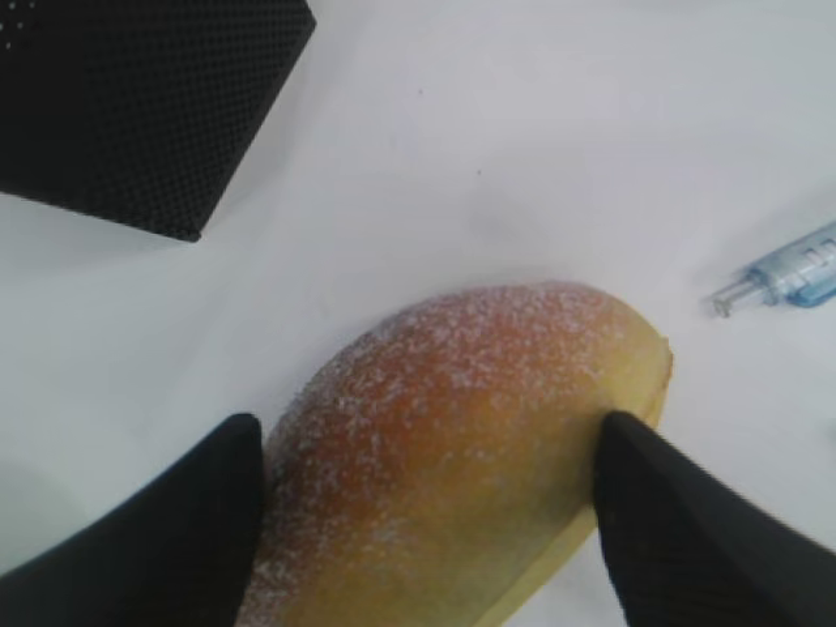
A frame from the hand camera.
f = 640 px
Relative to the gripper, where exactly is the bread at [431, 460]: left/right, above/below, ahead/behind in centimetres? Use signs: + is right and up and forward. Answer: (0.0, 0.7, -1.0)
